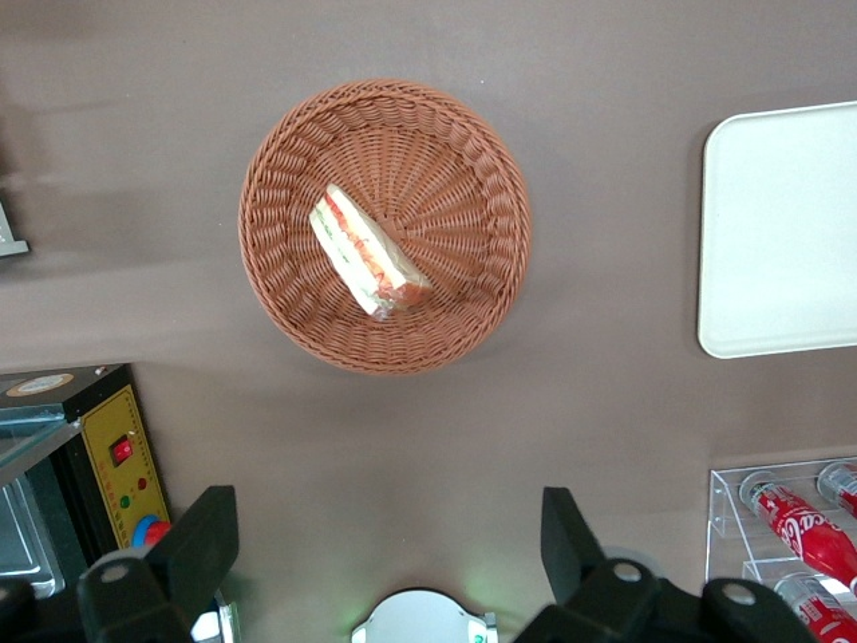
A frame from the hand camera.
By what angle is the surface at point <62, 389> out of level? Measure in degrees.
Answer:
90
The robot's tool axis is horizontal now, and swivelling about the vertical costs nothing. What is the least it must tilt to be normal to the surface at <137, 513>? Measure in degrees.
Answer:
2
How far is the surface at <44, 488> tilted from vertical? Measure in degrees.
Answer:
85
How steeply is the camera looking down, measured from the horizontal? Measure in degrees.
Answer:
74
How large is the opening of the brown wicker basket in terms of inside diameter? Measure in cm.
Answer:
27.3
